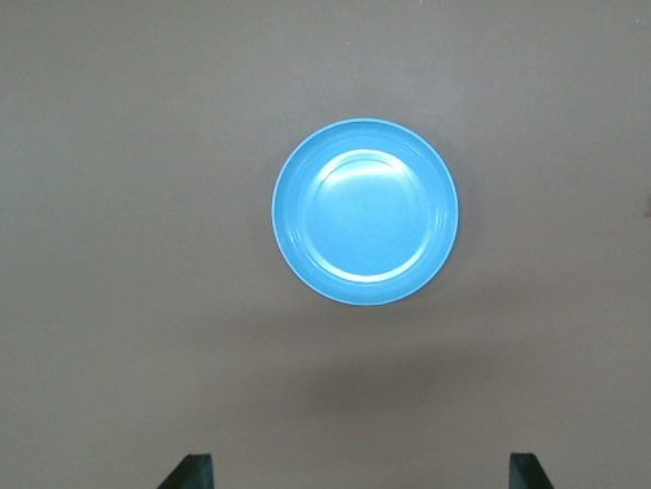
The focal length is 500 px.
Test: the blue plate near x=366, y=209 width greater than 50 centimeters?
Answer: nope
How far away from the viewer does the blue plate near x=366, y=209 sit?
Answer: approximately 54.6 centimeters
